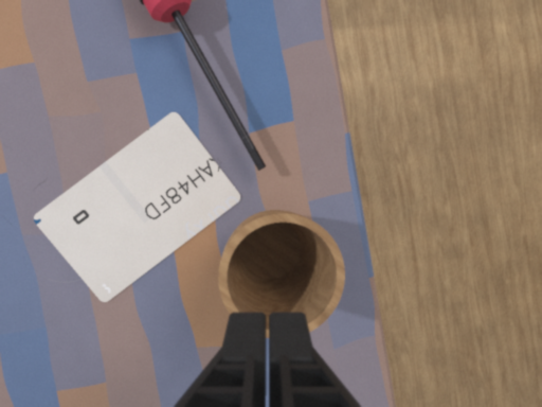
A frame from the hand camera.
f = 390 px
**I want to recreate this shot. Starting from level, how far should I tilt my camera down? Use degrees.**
84°

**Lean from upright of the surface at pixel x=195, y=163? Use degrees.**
90°

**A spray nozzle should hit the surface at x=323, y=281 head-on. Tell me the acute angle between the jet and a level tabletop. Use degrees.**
2°

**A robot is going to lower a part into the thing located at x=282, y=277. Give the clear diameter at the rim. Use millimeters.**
39 millimeters

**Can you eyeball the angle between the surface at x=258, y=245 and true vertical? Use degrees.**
90°

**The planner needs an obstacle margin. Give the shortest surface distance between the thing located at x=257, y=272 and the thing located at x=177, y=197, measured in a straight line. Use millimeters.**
10 millimeters

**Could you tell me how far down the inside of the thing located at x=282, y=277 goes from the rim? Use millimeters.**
57 millimeters

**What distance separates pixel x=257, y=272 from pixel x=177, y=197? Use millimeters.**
54 millimeters

